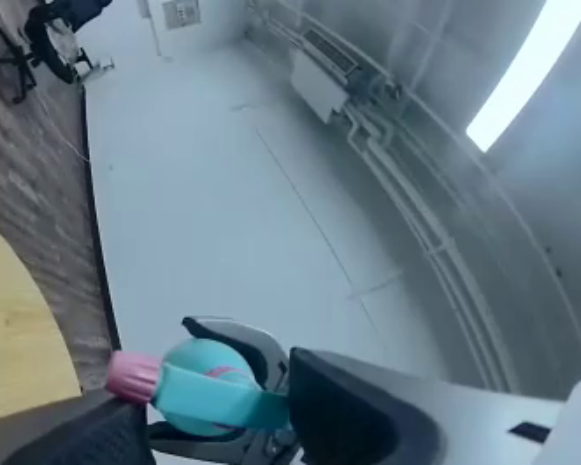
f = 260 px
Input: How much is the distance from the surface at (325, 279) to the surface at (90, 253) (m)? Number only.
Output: 2.89
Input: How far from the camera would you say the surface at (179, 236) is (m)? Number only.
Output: 3.06
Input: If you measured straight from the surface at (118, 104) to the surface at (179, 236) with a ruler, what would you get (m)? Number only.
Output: 3.10
